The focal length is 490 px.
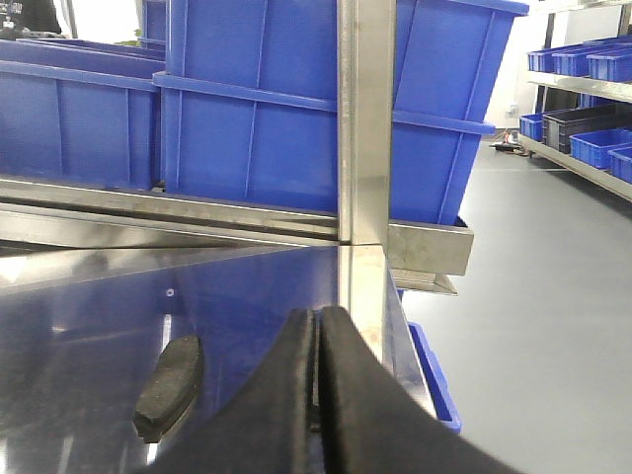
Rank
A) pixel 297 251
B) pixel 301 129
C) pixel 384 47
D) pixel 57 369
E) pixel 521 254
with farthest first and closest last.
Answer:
pixel 521 254 > pixel 301 129 > pixel 297 251 > pixel 384 47 > pixel 57 369

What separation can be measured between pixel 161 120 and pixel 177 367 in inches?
16.71

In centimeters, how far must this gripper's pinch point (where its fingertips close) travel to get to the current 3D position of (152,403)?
25.6

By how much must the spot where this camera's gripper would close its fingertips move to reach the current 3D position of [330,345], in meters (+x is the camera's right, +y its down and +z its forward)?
(0.003, -0.006, -0.023)

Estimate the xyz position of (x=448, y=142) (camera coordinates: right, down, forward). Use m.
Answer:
(0.192, -0.115, 0.707)

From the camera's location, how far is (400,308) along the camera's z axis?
1.538ft

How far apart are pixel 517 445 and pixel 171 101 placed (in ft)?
4.685

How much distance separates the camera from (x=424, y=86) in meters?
0.679

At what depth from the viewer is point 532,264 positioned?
2642 mm

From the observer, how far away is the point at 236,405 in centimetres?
7.8

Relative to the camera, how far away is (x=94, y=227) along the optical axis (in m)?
0.636

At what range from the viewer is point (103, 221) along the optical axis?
638 millimetres

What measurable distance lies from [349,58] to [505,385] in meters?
1.546

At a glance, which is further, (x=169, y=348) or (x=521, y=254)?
(x=521, y=254)

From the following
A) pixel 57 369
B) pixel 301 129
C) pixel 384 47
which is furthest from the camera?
pixel 301 129

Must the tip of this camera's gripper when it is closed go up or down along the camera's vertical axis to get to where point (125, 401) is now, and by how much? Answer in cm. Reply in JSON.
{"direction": "down", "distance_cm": 9.5}

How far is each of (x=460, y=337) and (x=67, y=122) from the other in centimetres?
173.5

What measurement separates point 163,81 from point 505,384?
160.4 centimetres

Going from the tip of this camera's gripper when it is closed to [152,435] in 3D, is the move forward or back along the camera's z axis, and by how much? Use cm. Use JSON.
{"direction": "forward", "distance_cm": 19.3}

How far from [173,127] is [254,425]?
0.658 metres

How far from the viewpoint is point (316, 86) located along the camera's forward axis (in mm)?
664

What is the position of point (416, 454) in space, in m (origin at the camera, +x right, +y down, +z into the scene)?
(0.013, 0.030, 0.063)

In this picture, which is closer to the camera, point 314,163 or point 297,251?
point 297,251

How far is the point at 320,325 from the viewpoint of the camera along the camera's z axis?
0.110 metres

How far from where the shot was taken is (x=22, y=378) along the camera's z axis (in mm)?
369

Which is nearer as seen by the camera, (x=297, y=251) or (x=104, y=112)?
(x=297, y=251)

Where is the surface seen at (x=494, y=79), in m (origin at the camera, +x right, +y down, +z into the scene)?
(0.244, -0.196, 0.674)
